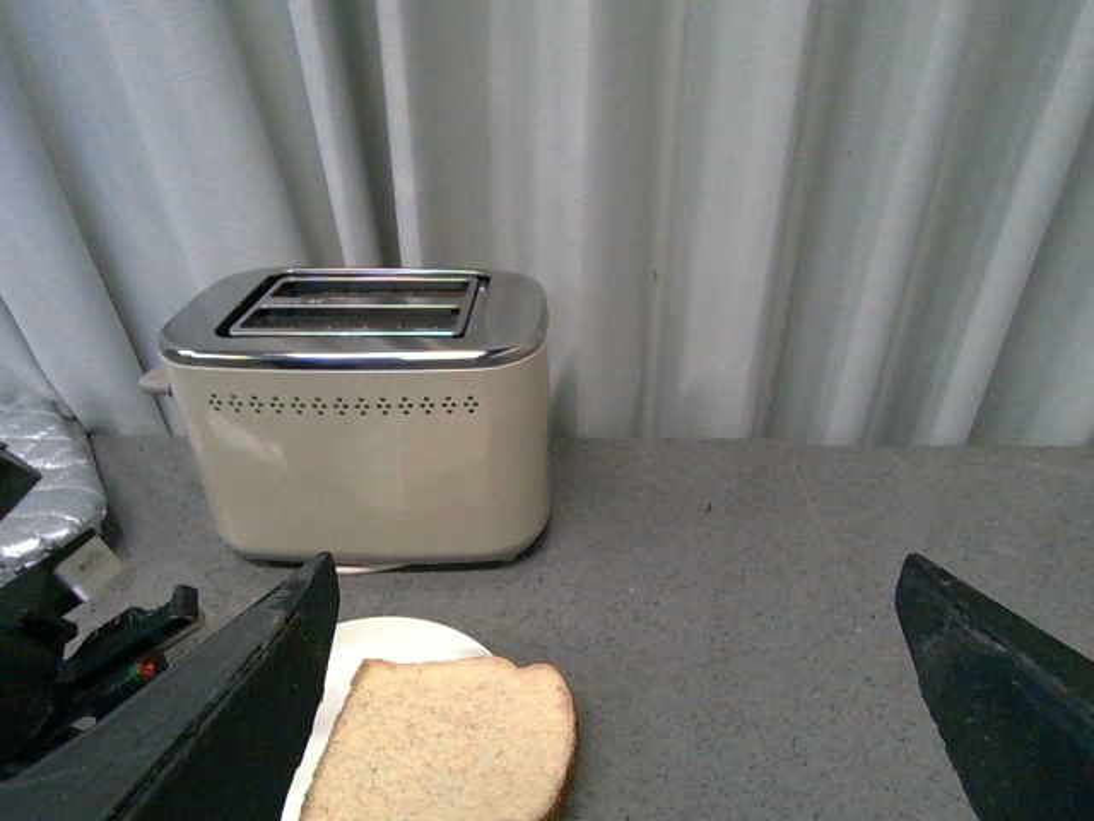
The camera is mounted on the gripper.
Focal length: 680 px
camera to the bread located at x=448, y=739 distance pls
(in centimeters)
Approx. 36.1 cm
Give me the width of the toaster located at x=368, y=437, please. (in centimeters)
Approx. 23.7 cm
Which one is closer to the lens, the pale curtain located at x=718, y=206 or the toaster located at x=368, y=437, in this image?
The toaster
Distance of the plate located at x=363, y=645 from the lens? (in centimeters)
Approx. 43.5 cm
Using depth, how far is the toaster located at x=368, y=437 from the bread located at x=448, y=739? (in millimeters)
Approx. 185 mm
